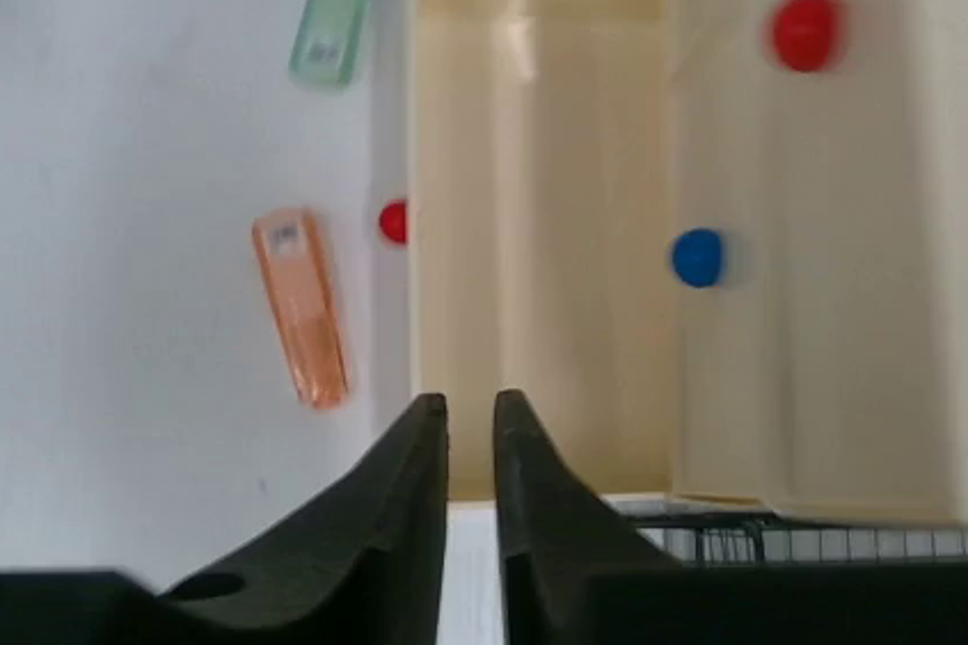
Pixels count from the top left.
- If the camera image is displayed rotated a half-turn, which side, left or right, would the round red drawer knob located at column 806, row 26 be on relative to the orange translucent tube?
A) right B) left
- B
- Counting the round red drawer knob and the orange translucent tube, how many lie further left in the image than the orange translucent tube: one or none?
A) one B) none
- B
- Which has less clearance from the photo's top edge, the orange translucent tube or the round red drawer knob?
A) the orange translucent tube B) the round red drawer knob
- B
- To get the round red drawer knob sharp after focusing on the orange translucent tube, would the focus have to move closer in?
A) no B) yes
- B
